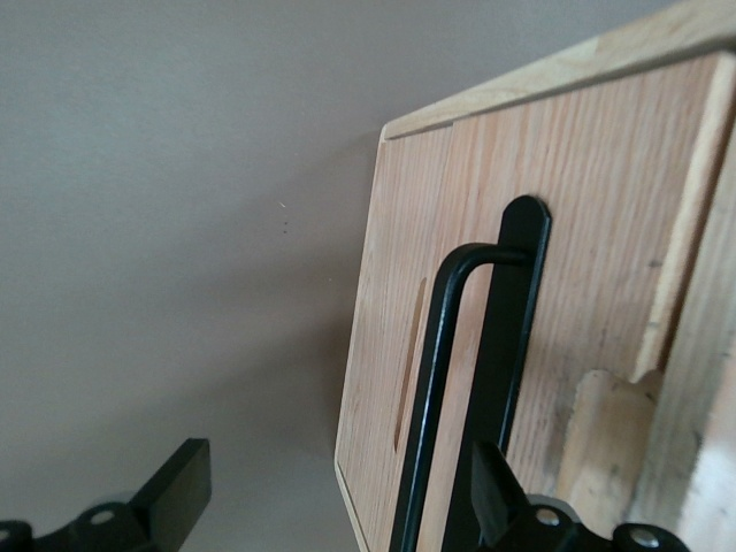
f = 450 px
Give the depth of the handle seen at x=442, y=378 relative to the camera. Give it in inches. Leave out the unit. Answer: 6.4
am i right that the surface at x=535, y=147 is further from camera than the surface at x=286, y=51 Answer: no
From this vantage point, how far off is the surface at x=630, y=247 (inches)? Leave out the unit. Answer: 4.8
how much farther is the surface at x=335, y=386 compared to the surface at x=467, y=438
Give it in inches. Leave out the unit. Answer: 10.1
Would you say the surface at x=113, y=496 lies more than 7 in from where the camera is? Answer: yes
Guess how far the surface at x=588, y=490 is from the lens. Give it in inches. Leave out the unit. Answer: 5.2
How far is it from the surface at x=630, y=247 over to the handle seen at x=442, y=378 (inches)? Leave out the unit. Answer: 3.0
